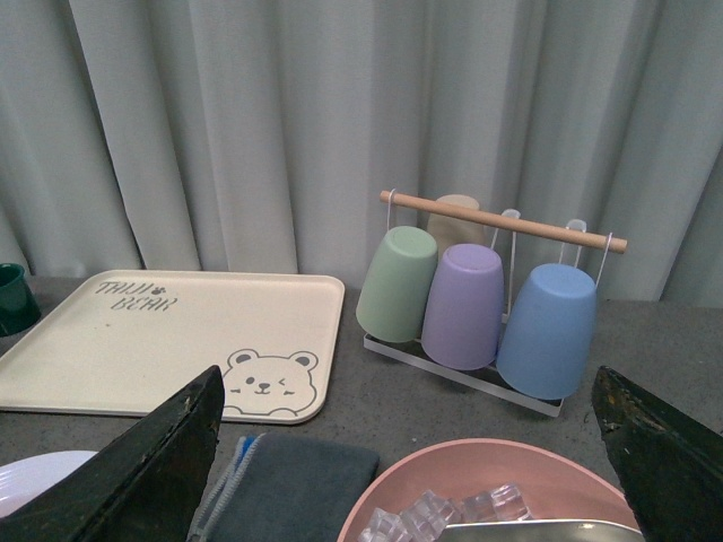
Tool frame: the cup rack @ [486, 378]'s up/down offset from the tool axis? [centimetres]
26.4 cm down
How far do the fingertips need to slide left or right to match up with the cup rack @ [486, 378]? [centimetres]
12.3 cm right
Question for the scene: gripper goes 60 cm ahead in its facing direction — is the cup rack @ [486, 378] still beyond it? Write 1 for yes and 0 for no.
0
